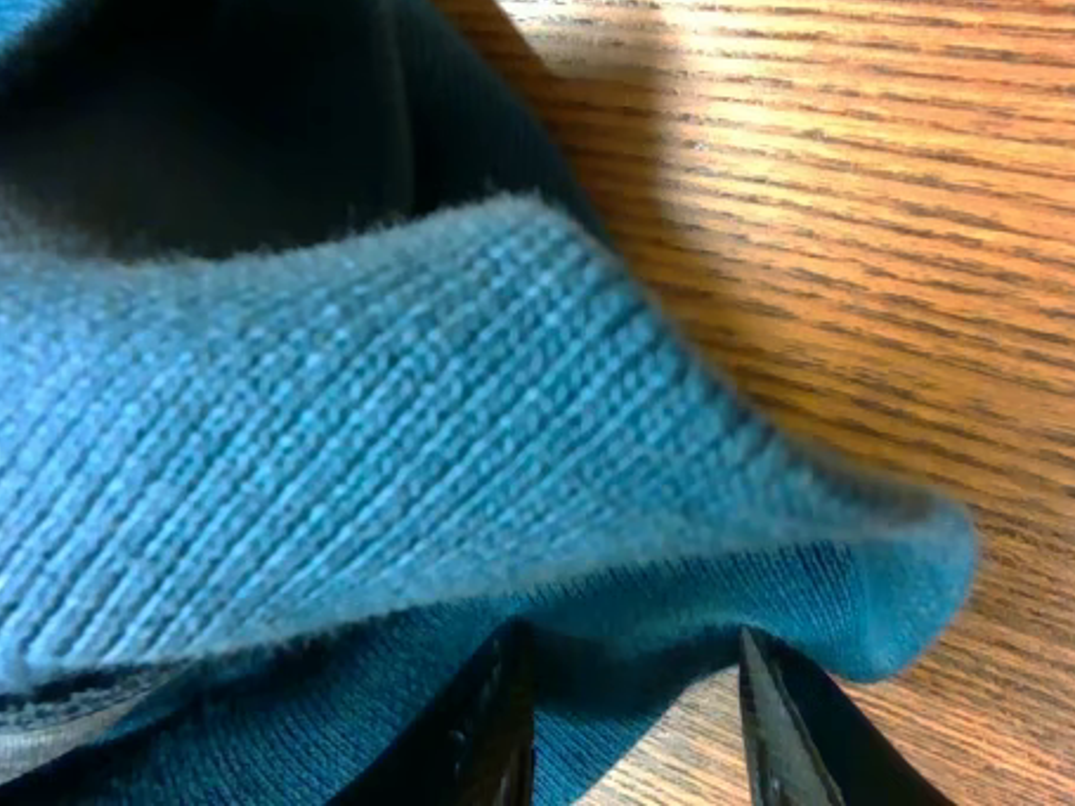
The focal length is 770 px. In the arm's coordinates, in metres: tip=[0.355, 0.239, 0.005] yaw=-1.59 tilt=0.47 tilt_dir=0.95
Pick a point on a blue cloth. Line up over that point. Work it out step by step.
Blue cloth: pixel (322, 424)
Going straight down, the gripper lands at: (662, 648)
Error right in the image ≈ -0.016 m
Error up in the image ≈ 0.036 m
Image right, in the arm's axes = (cos(yaw), sin(yaw)) = (cos(-1.59), sin(-1.59)) = (-0.019, -1.000)
Image up, in the arm's axes = (-sin(yaw), cos(yaw)) = (1.000, -0.019)
Move = error right × image right + error up × image up = -0.016 × (-0.019, -1.000) + 0.036 × (1.000, -0.019) = (0.036, 0.015) m
New position = tip + move = (0.355, 0.239) + (0.036, 0.015) = (0.391, 0.254) m
Distance to move = √(0.036² + 0.015²) = 0.039 m
Already lined up (within 0.02 m)? 0.039 ≥ 0.02, so no
